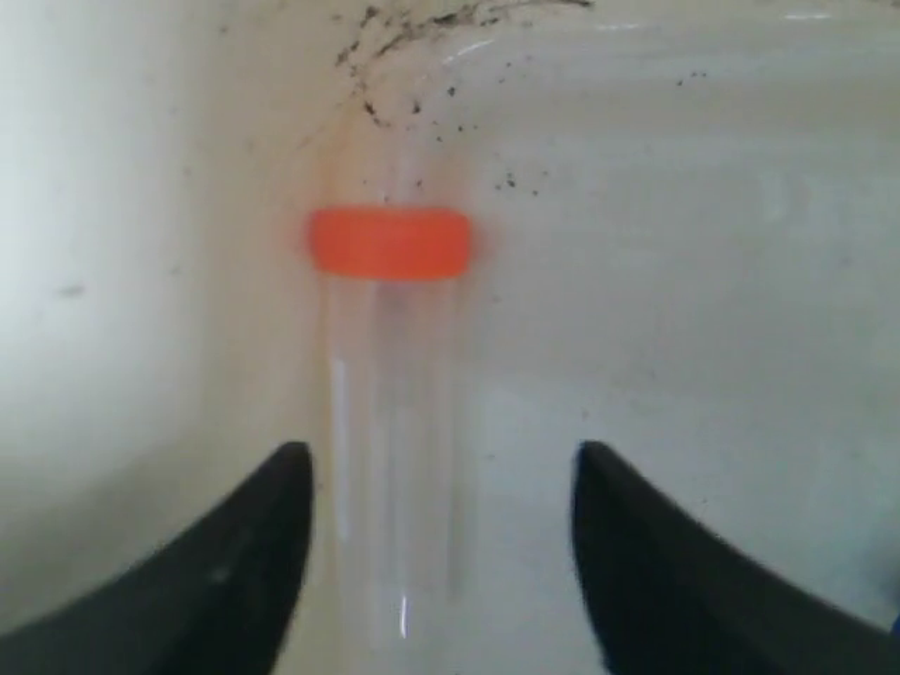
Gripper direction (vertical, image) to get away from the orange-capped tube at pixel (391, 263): down.
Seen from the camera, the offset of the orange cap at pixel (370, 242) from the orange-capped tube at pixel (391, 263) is 4 mm left, 4 mm up and 1 mm back.
